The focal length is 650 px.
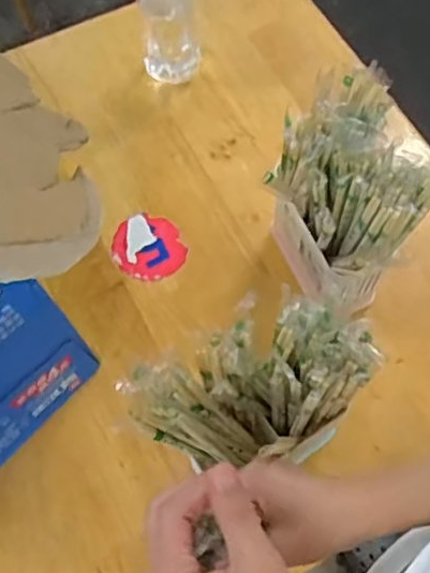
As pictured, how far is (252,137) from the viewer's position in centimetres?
84.1

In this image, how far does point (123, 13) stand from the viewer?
918mm

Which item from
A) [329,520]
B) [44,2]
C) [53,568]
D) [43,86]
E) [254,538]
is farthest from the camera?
[44,2]

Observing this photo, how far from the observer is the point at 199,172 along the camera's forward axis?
0.824m

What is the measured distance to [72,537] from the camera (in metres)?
0.652

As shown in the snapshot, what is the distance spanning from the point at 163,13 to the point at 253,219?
0.939 feet

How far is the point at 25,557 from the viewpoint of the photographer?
645 millimetres

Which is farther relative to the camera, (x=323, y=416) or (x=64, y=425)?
(x=64, y=425)

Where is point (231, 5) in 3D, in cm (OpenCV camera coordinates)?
(2.3, -40.3, 93.5)

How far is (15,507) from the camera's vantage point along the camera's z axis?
0.666 m

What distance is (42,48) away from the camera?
0.917 m

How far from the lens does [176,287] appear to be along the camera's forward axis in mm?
761

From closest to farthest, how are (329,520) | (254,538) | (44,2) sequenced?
(254,538) < (329,520) < (44,2)

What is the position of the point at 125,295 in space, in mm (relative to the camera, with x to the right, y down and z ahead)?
(-102, 10, 759)

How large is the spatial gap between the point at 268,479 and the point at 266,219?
38.3 centimetres

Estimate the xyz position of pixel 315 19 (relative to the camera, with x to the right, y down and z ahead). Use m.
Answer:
(0.140, -0.370, 0.899)

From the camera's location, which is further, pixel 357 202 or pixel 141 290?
pixel 141 290

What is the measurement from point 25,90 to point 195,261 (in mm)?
266

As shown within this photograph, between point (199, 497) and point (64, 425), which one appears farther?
point (64, 425)

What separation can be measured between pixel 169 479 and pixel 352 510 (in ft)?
0.909

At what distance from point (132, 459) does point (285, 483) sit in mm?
263

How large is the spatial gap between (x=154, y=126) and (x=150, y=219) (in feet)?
0.479

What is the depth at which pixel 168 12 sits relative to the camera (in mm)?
822
